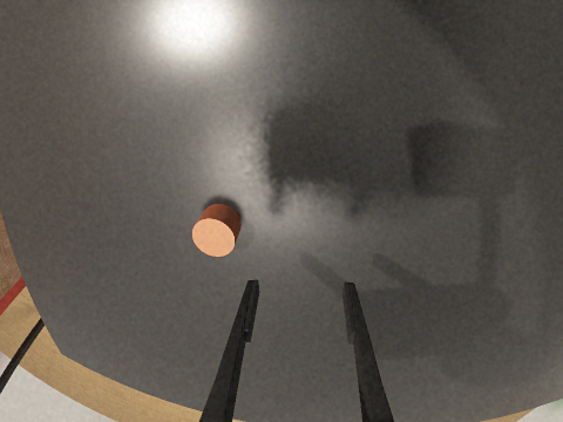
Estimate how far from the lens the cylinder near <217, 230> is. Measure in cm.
The camera is 17.3 centimeters from the cylinder near <217, 230>.
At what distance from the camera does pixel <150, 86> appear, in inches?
I'd estimate 6.0 inches.
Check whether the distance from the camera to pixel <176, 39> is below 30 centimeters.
yes
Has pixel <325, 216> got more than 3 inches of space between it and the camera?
yes
